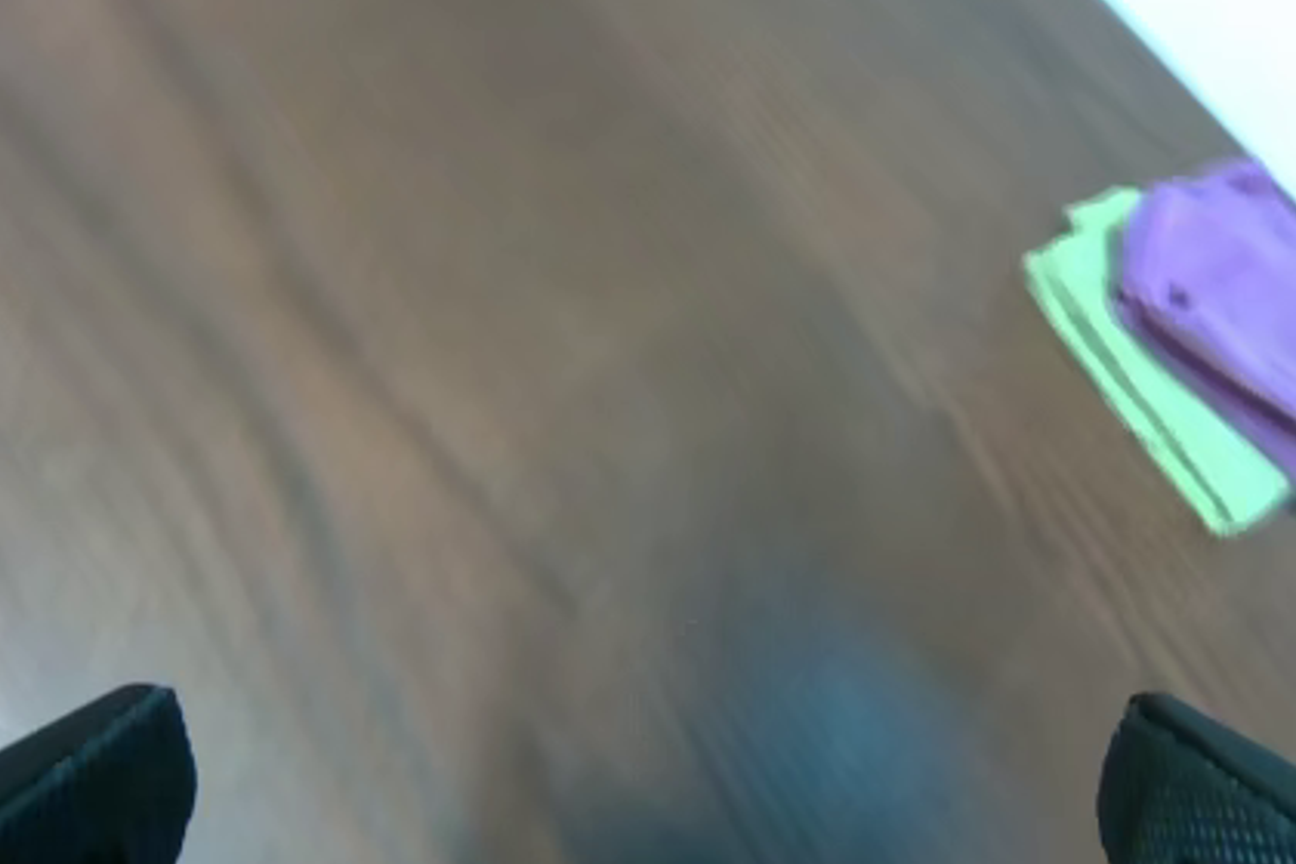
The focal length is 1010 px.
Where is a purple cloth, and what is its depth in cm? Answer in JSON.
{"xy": [1251, 307], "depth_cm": 41.8}
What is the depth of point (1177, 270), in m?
0.41
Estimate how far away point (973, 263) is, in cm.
47.1
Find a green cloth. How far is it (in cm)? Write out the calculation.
Position in the image: (1235, 489)
Edge pixels: (1068, 210), (1235, 533)
Apparent span = √((1235 - 1068)² + (533 - 210)²) = 364 px
Real span ≈ 16.4 cm
Distance = focal length × real span / apparent span = 1010 × 16.4 / 364 = 45.5 cm
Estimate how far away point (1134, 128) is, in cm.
56.8
